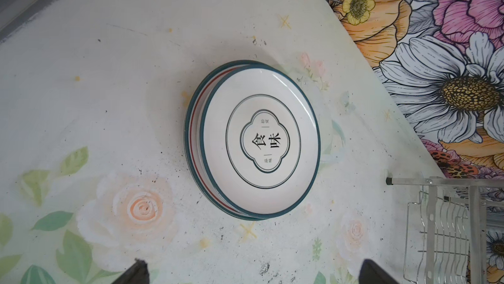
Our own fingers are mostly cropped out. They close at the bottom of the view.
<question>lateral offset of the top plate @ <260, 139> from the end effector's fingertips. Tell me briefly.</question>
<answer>That's 0.9 cm right.</answer>
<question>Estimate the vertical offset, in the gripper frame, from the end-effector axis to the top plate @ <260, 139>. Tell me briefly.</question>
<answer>Move the gripper 2.4 cm down.</answer>
